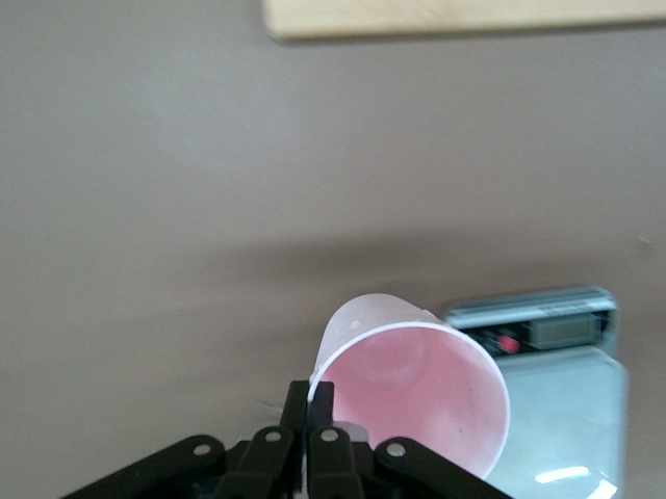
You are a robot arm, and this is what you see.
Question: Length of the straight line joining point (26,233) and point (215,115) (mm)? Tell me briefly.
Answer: The distance of point (26,233) from point (215,115) is about 159 mm.

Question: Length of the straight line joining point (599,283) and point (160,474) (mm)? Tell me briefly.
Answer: The distance of point (599,283) from point (160,474) is about 364 mm.

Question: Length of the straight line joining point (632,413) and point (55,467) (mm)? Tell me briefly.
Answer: The distance of point (632,413) from point (55,467) is about 505 mm.

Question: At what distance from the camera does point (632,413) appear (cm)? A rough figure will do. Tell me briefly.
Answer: From the viewpoint of this photo, point (632,413) is 37 cm away.

